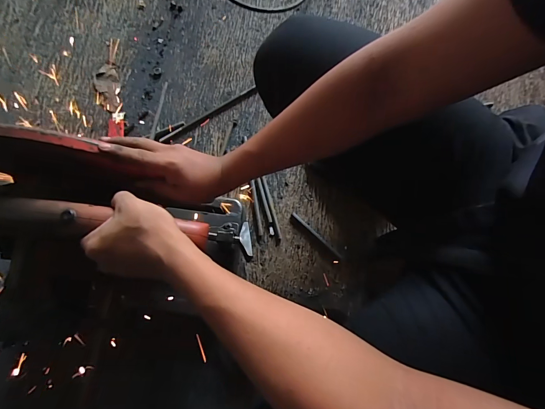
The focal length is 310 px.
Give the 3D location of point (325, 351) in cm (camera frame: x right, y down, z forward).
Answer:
(3.6, 10.0, 21.2)

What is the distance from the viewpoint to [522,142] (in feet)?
1.26

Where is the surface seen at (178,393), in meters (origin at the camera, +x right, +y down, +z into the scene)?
(-0.198, 0.396, 0.645)

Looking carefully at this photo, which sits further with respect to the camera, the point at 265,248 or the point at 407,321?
the point at 265,248

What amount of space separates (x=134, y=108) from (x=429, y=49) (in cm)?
74.7

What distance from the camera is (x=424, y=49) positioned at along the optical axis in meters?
0.25

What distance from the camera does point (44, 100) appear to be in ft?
2.64

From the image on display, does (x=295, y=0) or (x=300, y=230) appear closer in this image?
(x=300, y=230)

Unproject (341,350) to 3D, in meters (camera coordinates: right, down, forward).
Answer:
(0.048, 0.101, 0.216)

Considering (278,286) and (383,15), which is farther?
(383,15)

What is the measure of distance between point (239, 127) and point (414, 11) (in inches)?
23.35

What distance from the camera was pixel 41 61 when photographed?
2.714 ft

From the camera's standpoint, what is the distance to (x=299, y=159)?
37.2cm

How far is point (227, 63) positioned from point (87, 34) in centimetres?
40.0

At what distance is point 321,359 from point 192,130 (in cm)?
68.6

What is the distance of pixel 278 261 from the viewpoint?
2.356 ft

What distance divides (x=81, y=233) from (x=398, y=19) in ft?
3.07

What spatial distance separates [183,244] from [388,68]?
0.795 feet

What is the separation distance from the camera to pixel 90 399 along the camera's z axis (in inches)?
24.55

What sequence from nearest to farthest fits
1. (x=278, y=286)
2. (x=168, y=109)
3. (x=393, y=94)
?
(x=393, y=94) < (x=278, y=286) < (x=168, y=109)

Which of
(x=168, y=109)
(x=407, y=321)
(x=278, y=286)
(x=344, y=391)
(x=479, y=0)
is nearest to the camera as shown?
(x=344, y=391)

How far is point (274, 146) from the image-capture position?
0.36 metres

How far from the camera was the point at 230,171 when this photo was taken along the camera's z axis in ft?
1.28
